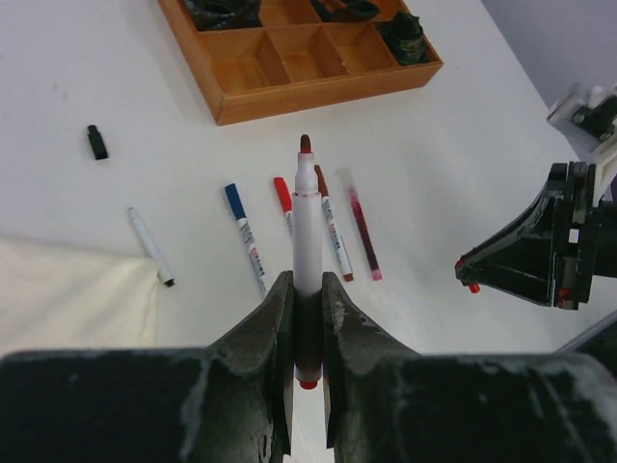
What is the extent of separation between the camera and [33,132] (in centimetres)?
34.6

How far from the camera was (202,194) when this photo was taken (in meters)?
0.386

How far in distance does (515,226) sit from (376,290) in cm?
16.1

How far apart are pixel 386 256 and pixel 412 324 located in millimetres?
82

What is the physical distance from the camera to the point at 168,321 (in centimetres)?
32.9

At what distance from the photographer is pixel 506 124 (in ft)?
2.073

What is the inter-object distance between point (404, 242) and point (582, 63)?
1.852 ft

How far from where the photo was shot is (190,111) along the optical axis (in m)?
0.417

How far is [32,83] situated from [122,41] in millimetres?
106

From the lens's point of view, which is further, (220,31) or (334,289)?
(220,31)

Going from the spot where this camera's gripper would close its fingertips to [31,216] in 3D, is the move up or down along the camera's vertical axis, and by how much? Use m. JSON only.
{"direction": "up", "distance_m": 0.031}

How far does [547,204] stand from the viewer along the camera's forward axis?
26.8 cm

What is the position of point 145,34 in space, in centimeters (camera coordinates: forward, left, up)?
(43.3, 19.7, 22.8)

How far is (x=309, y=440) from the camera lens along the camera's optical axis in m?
0.337

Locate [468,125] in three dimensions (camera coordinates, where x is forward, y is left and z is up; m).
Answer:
(0.591, -0.243, 0.166)

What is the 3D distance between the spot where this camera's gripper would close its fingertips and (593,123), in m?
0.210

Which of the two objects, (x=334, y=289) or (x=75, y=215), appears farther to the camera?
(x=75, y=215)

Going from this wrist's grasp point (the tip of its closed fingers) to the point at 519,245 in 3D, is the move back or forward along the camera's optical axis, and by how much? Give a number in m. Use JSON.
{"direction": "forward", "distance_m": 0.150}

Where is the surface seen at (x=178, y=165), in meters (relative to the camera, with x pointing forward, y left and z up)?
(0.388, 0.140, 0.068)

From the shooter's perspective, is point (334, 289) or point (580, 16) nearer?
point (334, 289)

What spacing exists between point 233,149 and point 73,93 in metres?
0.166

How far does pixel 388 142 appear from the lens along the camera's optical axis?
1.680ft

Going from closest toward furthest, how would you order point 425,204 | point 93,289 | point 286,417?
1. point 286,417
2. point 93,289
3. point 425,204

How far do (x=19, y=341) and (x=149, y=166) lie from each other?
0.186m

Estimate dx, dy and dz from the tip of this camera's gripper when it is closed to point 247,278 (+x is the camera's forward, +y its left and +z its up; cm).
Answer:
(22.1, 6.4, -2.7)

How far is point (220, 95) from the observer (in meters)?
0.389

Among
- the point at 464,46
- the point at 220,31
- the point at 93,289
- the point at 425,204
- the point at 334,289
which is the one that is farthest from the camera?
the point at 464,46
